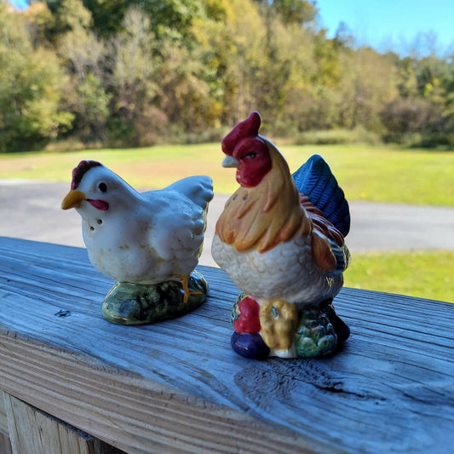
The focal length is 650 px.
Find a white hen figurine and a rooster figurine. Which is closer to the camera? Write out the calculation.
White hen figurine: pixel (140, 231), depth ≈ 29.7 cm
Rooster figurine: pixel (281, 249), depth ≈ 25.3 cm
Depths: 25.3 < 29.7
Answer: rooster figurine
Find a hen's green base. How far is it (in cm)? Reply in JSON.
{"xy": [152, 301], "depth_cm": 30.1}
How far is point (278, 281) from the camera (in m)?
0.256
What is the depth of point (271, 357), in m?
0.264
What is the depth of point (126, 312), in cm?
29.5
